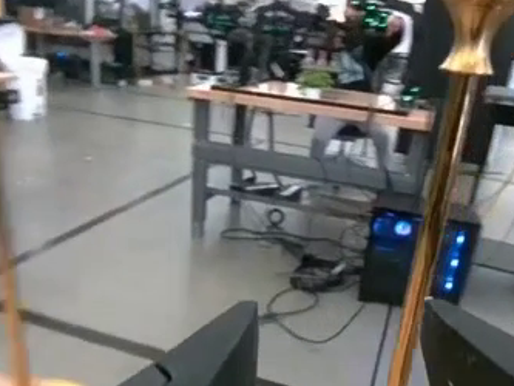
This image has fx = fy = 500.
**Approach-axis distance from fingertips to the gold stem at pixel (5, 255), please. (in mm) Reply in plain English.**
The axial distance from the jaws to the gold stem at pixel (5, 255) is 98 millimetres.

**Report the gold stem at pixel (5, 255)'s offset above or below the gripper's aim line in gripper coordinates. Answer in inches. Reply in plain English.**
The gripper's vertical error to the gold stem at pixel (5, 255), expressed in its own frame, is 1.1 inches down.

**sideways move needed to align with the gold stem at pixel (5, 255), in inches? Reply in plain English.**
Laterally, the gold stem at pixel (5, 255) lies away from the gripper tips by 5.2 inches left.

